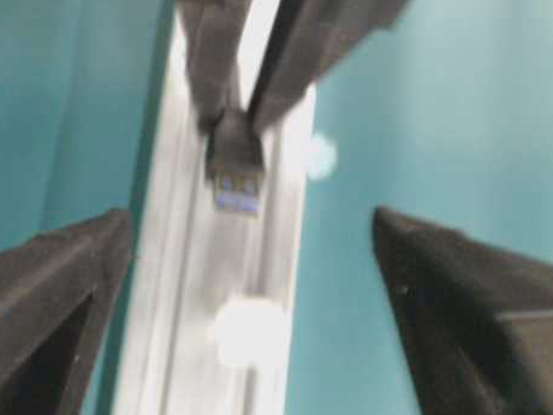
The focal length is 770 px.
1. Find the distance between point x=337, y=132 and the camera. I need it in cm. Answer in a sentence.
From where the picture was taken, point x=337, y=132 is about 33.2 centimetres away.
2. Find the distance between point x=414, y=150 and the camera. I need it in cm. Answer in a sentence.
From where the picture was taken, point x=414, y=150 is about 33.2 centimetres away.
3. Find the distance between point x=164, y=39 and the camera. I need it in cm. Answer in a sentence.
From where the picture was taken, point x=164, y=39 is about 33.8 centimetres away.
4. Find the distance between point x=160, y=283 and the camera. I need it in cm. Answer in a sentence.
From where the picture was taken, point x=160, y=283 is about 28.5 centimetres away.
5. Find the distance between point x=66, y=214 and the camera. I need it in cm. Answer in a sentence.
From where the picture was taken, point x=66, y=214 is about 31.3 centimetres away.
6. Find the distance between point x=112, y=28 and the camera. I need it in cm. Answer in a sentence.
From where the picture was taken, point x=112, y=28 is about 33.7 centimetres away.
